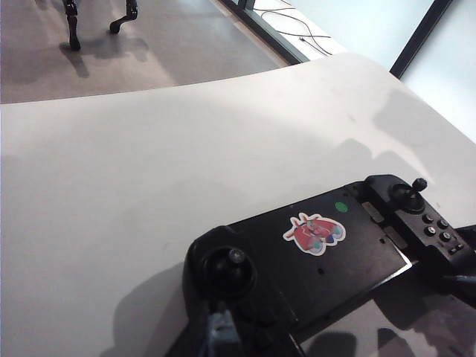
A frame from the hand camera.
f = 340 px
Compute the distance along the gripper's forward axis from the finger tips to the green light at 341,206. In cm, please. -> The green light at 341,206 is 16.3 cm ahead.
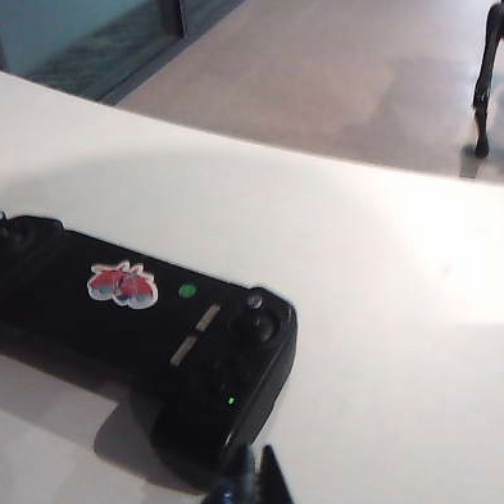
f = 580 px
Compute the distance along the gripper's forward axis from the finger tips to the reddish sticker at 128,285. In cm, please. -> The reddish sticker at 128,285 is 21.4 cm ahead.
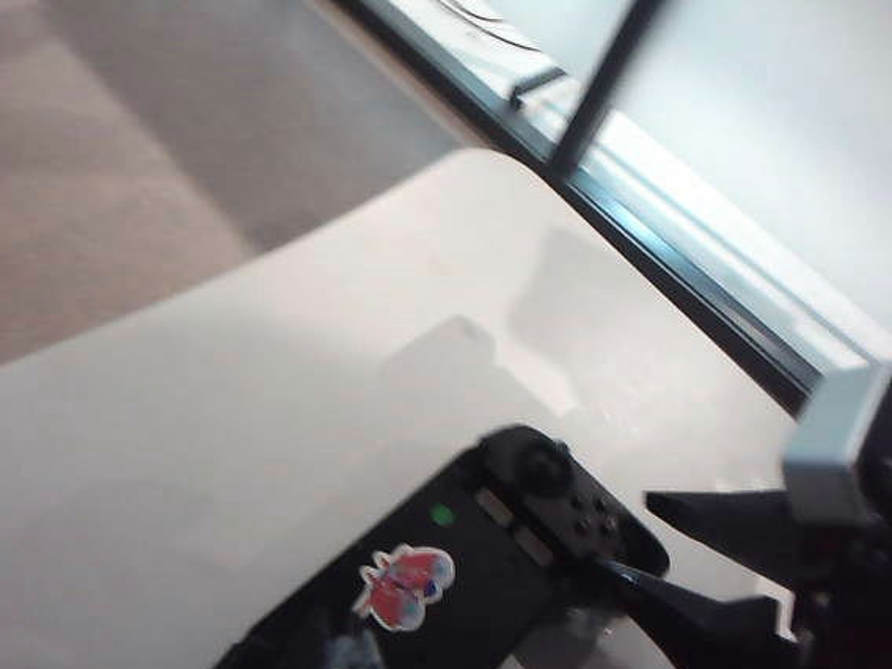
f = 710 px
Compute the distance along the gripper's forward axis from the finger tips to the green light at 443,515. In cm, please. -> The green light at 443,515 is 19.6 cm ahead.
